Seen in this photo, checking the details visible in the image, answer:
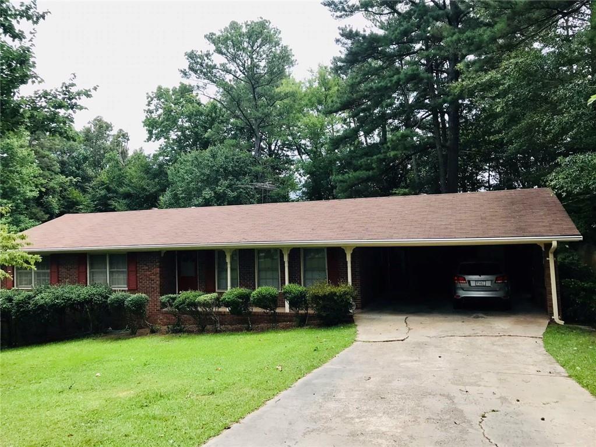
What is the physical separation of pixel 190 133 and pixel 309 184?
42.2ft

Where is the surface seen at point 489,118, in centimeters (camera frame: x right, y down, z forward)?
(1014, -558, 2274)

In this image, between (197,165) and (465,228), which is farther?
(197,165)

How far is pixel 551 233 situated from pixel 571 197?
6.14 meters

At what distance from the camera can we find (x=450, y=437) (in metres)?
4.45

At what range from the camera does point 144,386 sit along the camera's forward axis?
278 inches

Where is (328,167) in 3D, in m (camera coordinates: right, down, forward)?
(2.17, -4.00, 30.75)

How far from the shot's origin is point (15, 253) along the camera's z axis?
10.5 meters

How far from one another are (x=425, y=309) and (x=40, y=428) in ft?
35.8

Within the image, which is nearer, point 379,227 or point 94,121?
point 379,227

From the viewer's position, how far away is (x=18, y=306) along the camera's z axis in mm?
13538

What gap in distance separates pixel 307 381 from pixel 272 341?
13.2 ft

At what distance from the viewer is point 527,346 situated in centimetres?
857

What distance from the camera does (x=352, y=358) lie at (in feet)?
26.6

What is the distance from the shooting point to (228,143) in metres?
33.7

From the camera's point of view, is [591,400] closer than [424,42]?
Yes

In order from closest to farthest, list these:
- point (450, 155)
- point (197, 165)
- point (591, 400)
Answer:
point (591, 400), point (450, 155), point (197, 165)

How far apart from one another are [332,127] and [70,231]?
22660mm

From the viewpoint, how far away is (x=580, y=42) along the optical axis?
42.0ft

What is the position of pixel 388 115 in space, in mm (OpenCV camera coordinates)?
(5510, -6611, 26230)

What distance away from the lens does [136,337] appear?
1346 cm

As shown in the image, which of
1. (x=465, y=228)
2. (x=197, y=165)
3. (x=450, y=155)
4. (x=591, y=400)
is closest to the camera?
(x=591, y=400)

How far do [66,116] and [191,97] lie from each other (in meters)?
24.4
